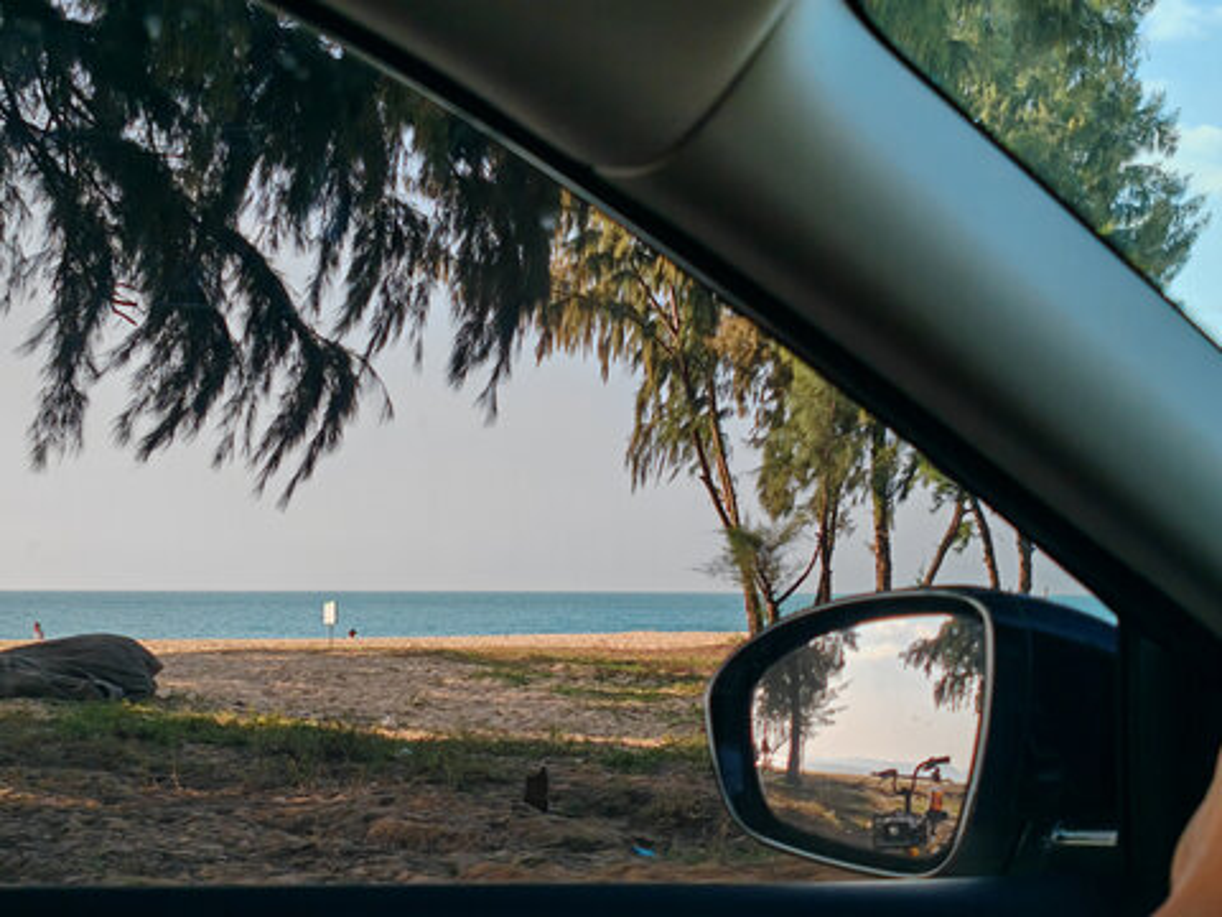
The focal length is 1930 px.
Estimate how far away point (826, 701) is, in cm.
120.5
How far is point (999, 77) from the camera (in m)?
1.086
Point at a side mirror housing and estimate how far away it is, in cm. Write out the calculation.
Location: (925, 732)
Endpoints: (711, 732), (1113, 737)
Span in pixels = sqrt((1113 - 711)^2 + (737 - 732)^2) = 402 px
True span: about 24.0 cm
Depth = focal length * true span / span in pixels = 1930 * 24.0 / 402 = 115.2 cm
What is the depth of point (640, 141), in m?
1.017
